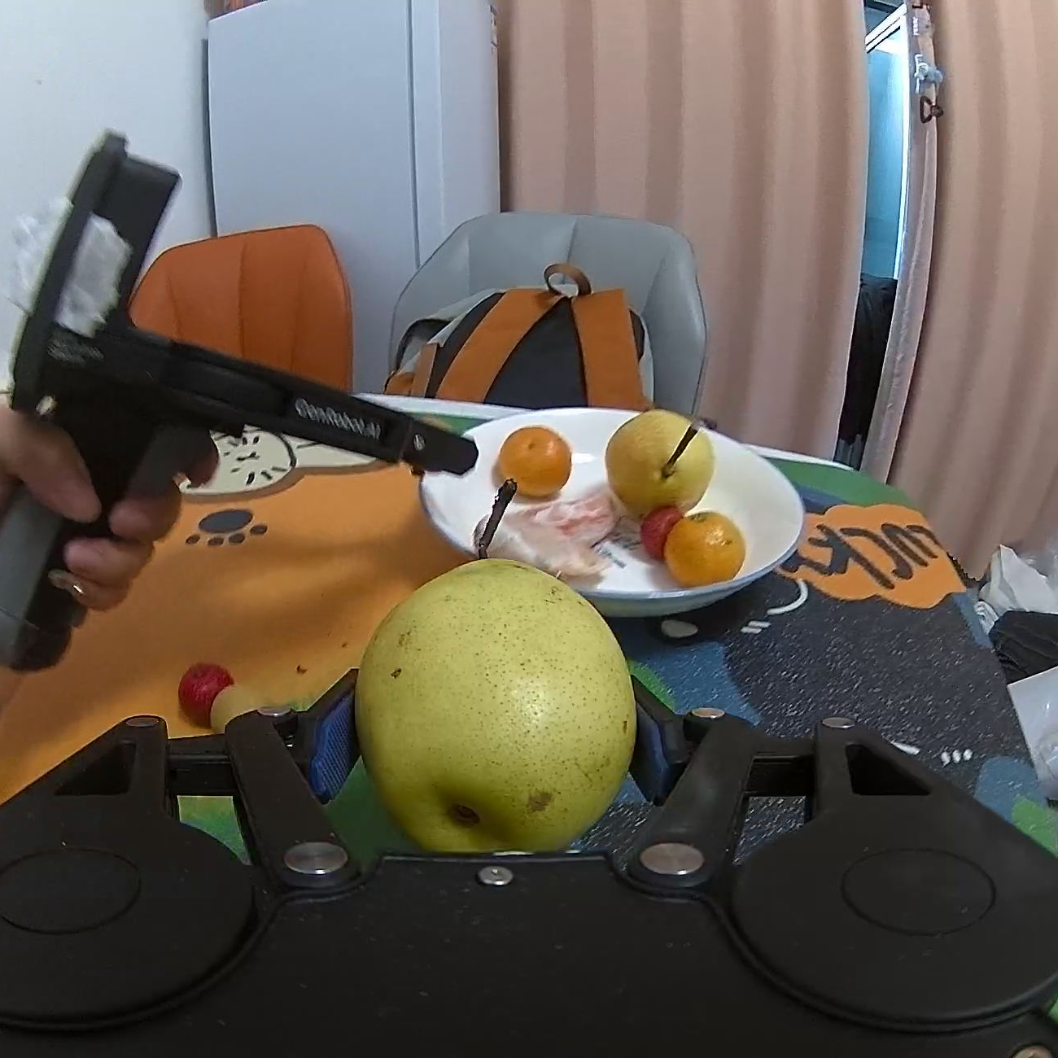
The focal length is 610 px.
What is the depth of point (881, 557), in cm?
31.8
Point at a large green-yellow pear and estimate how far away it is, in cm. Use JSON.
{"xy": [496, 705], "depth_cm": 9.6}
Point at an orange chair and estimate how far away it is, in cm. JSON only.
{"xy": [251, 302], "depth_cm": 104.8}
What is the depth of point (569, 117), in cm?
120.8
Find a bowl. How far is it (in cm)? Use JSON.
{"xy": [776, 493], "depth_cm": 31.4}
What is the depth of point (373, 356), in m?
1.117
